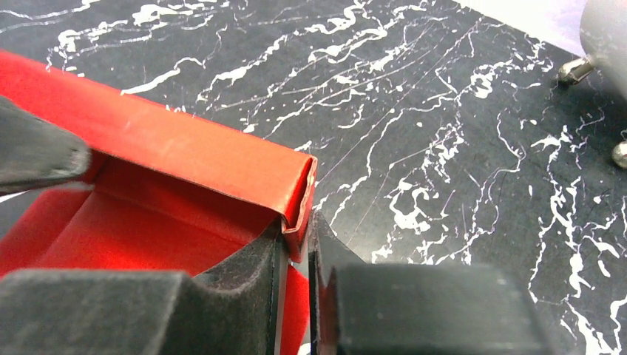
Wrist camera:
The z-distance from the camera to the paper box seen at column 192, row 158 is 10.3 cm.
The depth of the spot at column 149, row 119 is 10.9 cm.
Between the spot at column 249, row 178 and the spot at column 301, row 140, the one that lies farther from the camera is the spot at column 301, row 140.
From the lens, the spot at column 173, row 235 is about 17.2 cm away.
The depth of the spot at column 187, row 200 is 17.8 cm.
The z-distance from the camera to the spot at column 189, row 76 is 27.2 cm.
